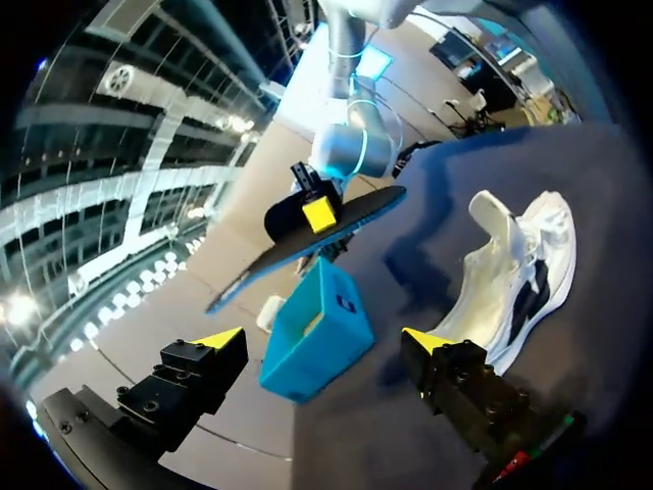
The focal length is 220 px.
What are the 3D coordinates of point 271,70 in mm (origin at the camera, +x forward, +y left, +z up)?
(4158, 1407, 4790)

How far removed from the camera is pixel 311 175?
26.0cm

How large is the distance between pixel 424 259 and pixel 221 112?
566.1cm

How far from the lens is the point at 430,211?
55.1cm

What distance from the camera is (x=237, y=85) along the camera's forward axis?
12.199 feet

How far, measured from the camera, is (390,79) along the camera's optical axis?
1.622 metres

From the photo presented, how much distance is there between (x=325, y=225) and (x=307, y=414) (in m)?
0.519

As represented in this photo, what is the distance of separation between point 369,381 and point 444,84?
269.6 cm

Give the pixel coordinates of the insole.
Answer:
(337, 216)

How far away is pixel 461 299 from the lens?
0.210m

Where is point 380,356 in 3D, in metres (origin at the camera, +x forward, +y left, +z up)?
(0.395, -0.114, -0.218)

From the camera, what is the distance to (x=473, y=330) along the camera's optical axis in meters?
0.210

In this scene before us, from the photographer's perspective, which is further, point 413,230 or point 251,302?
point 251,302

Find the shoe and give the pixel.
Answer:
[510, 270]

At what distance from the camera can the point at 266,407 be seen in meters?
1.457

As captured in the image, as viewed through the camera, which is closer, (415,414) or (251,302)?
(415,414)

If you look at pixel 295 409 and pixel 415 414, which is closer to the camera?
pixel 415 414

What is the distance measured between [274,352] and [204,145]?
5.653 m

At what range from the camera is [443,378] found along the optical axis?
0.061m
